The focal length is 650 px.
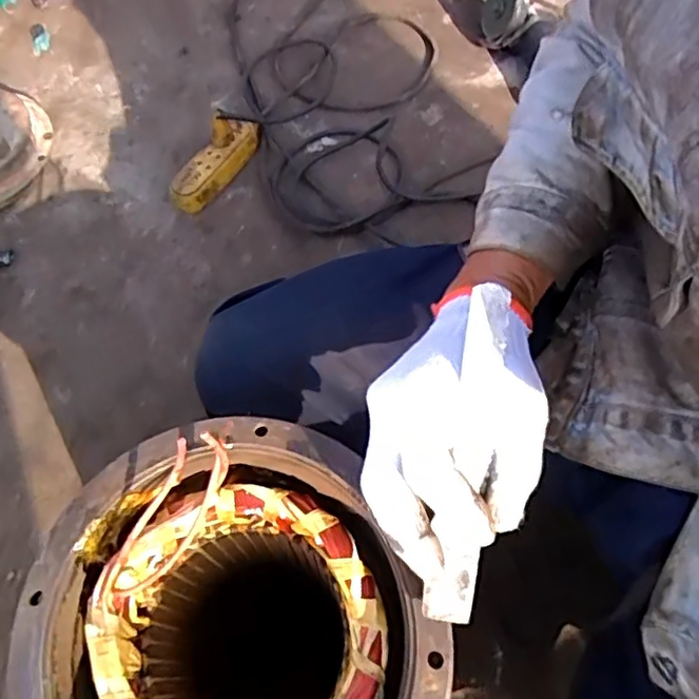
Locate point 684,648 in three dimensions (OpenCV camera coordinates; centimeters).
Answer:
(17.7, 15.9, 37.3)

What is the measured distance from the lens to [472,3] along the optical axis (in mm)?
1141

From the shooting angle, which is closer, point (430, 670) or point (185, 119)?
point (430, 670)

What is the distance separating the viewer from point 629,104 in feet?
1.003

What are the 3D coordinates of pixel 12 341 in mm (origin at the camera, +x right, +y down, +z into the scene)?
(-438, -11, 804)

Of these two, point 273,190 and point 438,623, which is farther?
point 273,190

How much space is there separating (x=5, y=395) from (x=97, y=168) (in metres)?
0.381

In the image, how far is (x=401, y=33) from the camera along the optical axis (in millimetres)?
1102

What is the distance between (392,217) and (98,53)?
24.69 inches

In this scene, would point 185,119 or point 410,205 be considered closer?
point 410,205

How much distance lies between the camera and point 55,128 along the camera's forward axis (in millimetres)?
964

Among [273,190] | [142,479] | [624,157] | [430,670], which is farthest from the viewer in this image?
[273,190]

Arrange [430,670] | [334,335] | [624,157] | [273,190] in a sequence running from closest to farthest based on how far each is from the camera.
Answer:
[624,157]
[430,670]
[334,335]
[273,190]

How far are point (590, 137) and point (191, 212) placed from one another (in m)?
0.665

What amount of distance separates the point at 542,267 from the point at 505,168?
0.262 ft

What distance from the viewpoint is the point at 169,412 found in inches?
30.12

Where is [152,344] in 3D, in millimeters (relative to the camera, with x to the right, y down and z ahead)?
(-253, -7, 807)

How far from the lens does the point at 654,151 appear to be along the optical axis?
0.963 ft

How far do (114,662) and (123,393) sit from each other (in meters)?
0.428

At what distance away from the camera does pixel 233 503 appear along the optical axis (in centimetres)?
43.5

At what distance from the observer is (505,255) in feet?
1.345

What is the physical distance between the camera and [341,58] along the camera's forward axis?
1051 millimetres

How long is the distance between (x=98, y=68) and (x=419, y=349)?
0.948 meters
